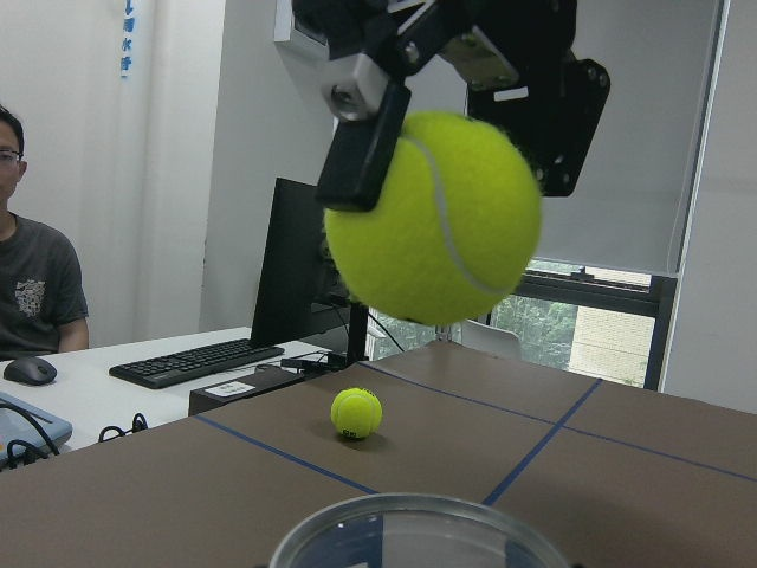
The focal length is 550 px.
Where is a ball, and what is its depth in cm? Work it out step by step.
Position in the image: (445, 243)
Edges: (370, 306), (511, 144)
Apparent size = √((511 − 370)² + (306 − 144)²) = 215 px
True size ≈ 6.8 cm
Distance = focal length × true size ÷ apparent size = 550 × 6.8 ÷ 215 = 17.4 cm
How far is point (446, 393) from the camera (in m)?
0.97
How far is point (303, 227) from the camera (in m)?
1.07
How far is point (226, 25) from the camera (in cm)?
214.7
